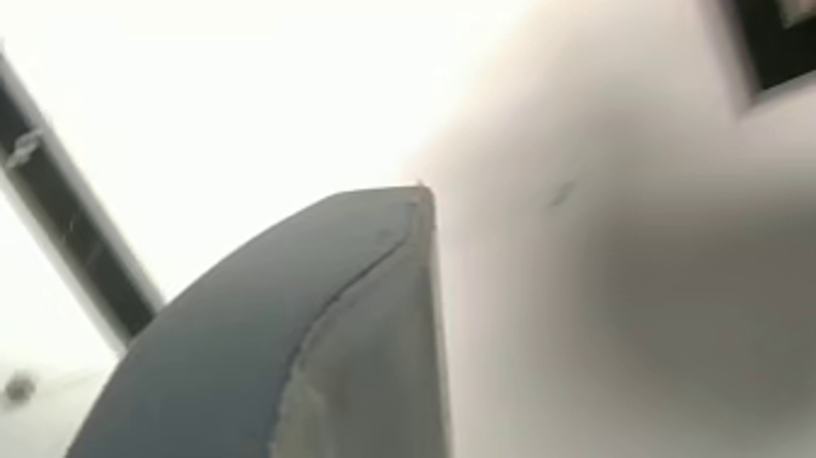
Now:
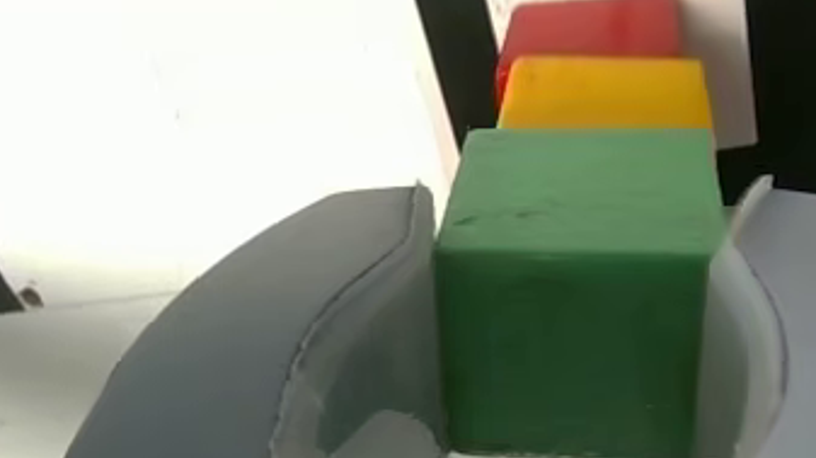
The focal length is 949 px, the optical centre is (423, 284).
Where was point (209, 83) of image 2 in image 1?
out of view
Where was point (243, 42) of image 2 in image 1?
out of view
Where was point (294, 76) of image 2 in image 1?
out of view
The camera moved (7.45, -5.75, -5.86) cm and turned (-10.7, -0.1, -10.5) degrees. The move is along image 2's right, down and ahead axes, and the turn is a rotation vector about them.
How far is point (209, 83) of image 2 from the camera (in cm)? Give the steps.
In image 1: out of view, so can't triangulate
Depth ~ 26.7 cm
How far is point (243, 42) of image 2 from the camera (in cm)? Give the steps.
In image 1: out of view, so can't triangulate
Depth ~ 25.7 cm
